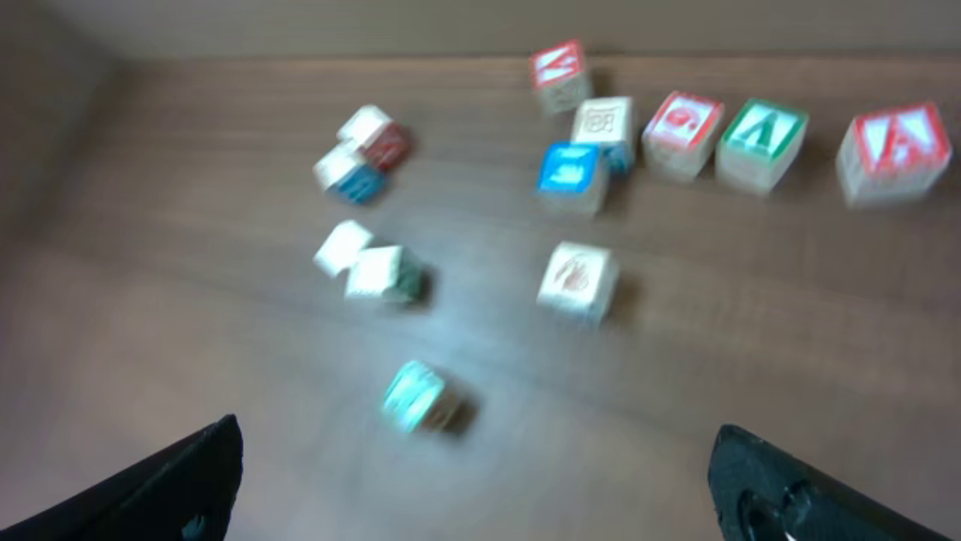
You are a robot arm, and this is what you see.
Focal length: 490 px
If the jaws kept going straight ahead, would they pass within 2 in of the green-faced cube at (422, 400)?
Nope.
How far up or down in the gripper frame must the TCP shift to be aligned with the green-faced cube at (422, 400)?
In the gripper's own frame, the vertical correction needed to align with the green-faced cube at (422, 400) is 4.3 in down.
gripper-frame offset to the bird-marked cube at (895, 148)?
Shift 7.5 in to the right, 1.2 in up and 6.0 in forward.
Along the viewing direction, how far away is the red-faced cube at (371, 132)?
About 14.5 in from the camera.
